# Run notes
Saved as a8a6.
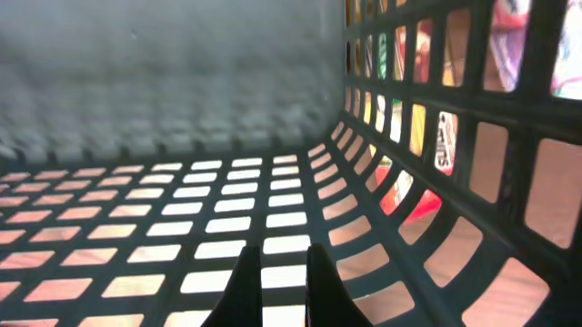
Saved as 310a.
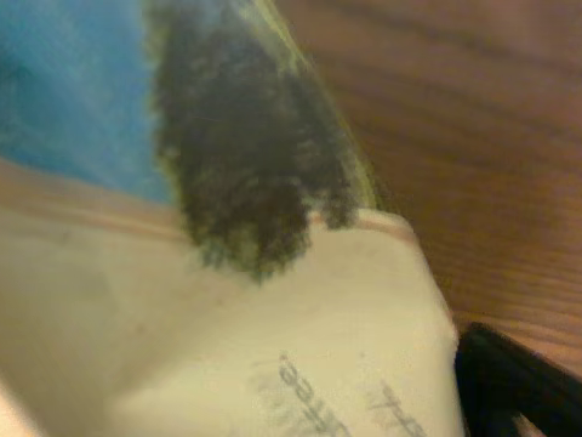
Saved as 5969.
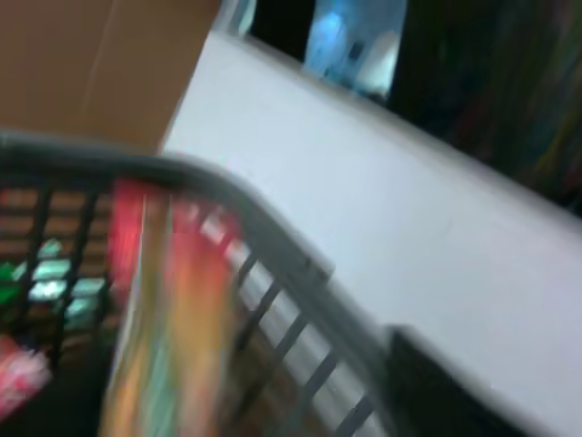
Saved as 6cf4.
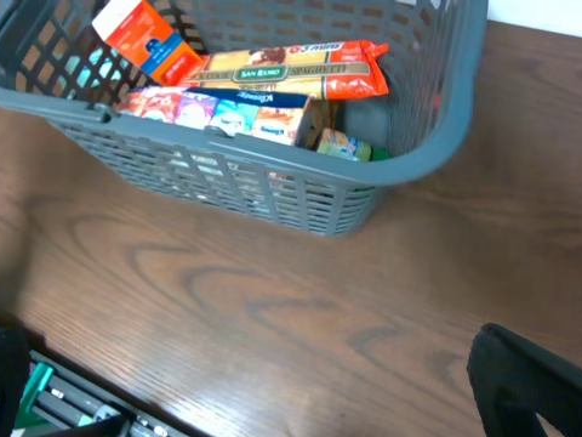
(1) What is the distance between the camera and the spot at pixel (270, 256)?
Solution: The depth is 21.2 inches.
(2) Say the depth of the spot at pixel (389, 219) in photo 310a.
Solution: About 7.4 inches.
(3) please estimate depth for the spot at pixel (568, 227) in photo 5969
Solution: It's roughly 16.0 inches from the lens.
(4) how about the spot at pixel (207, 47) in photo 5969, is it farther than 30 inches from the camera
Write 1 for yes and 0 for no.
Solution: 1
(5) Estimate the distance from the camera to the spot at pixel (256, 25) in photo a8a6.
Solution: Depth: 10.3 inches.
